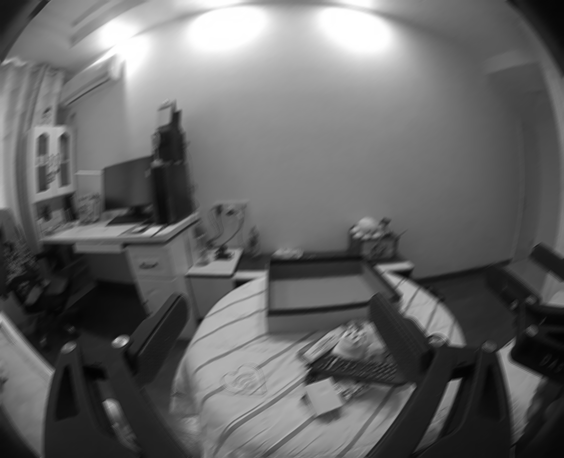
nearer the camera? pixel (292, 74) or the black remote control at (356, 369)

The black remote control at (356, 369) is closest.

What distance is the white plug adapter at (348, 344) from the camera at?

0.30 m.

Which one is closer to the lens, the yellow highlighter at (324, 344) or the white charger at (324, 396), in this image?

I'd say the white charger.

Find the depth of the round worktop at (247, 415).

0.21 m, roughly.

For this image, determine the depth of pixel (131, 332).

1.18 m or so.

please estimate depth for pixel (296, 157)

About 1.42 m.

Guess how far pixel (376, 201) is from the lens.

Approximately 1.50 m.

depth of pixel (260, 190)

Roughly 1.48 m.

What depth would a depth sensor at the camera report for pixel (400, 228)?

Maybe 1.56 m.

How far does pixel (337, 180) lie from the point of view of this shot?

Roughly 1.46 m.

